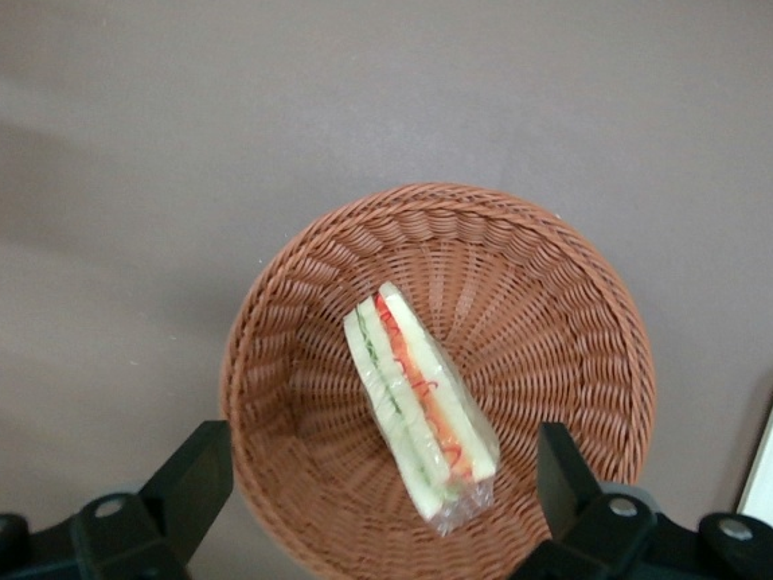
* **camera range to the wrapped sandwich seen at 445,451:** 28 centimetres
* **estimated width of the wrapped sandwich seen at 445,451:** 5 centimetres
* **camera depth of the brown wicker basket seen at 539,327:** 39 centimetres
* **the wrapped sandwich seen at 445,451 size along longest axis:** 15 centimetres
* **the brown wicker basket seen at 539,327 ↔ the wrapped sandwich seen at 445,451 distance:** 14 centimetres
